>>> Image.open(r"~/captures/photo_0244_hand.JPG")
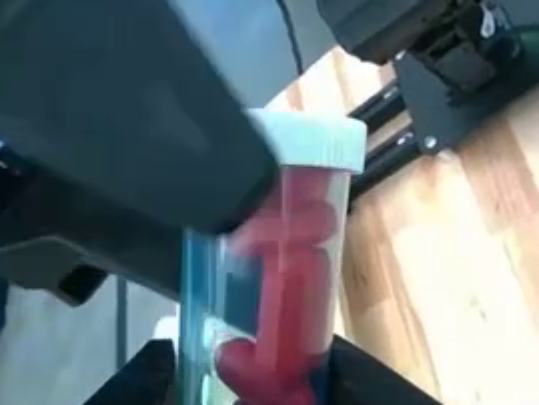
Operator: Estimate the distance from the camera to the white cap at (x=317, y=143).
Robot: Approximately 8.7 centimeters.
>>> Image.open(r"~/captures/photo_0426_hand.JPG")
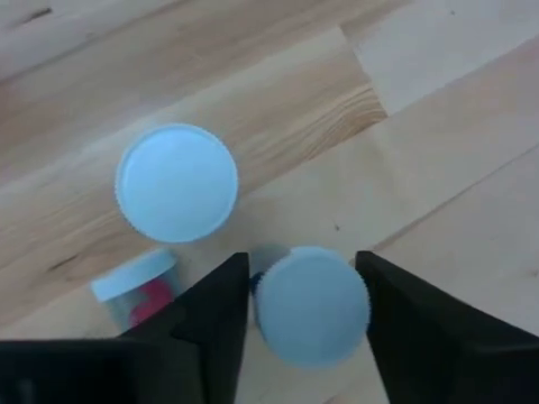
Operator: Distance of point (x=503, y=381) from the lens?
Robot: 4.8 centimeters, roughly.
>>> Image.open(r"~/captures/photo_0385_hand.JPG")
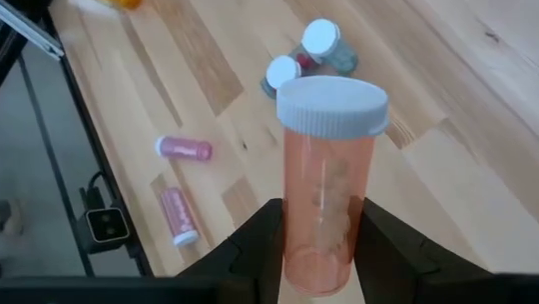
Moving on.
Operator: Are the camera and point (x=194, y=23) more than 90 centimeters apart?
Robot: no
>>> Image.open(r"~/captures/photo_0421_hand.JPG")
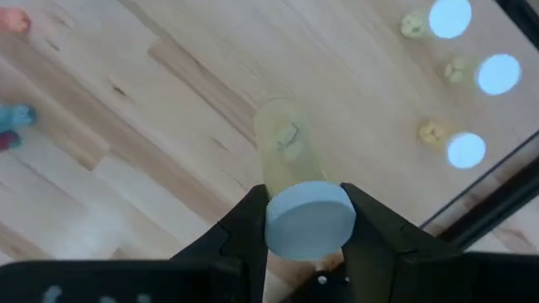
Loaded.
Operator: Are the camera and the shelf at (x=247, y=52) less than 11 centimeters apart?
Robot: no
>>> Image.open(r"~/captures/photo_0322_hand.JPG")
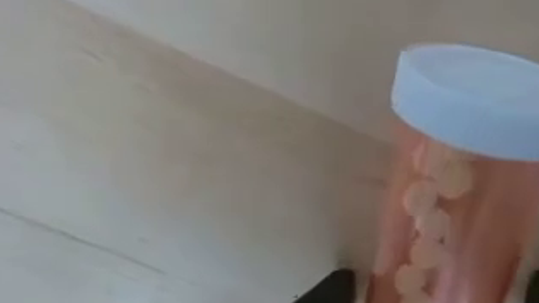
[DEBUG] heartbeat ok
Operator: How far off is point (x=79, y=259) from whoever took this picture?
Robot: Depth: 12.1 centimeters.
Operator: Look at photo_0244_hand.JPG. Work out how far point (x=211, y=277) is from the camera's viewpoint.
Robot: The camera is 8.8 centimeters from point (x=211, y=277).
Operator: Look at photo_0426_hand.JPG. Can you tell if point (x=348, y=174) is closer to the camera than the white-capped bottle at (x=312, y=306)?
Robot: no
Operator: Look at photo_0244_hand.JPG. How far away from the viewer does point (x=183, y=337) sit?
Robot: Point (x=183, y=337) sits about 9.2 centimeters away.
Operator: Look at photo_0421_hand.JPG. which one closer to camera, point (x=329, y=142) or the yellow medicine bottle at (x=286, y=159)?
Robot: The yellow medicine bottle at (x=286, y=159) is nearer the lens.
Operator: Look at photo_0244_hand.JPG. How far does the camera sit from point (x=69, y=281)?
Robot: It's about 18.0 centimeters away.
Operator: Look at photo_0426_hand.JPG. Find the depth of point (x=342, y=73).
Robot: 15.1 centimeters.
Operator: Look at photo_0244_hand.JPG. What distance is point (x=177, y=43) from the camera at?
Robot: That's 7.6 centimeters.
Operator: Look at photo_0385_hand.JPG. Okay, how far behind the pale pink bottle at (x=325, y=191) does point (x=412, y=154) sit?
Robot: Something like 17.5 centimeters.
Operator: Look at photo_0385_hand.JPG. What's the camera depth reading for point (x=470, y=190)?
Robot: It's 23.2 centimeters away.
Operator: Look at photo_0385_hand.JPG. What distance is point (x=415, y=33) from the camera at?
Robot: It's about 26.0 centimeters away.
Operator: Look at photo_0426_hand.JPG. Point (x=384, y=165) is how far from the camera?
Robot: 15.2 centimeters or so.
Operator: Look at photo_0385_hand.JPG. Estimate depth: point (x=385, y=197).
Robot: Roughly 26.4 centimeters from the viewpoint.
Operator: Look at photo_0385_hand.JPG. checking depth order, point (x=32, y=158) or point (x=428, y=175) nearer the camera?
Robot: Point (x=428, y=175), it seems.
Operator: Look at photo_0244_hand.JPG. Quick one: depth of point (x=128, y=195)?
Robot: Roughly 7.2 centimeters from the viewpoint.
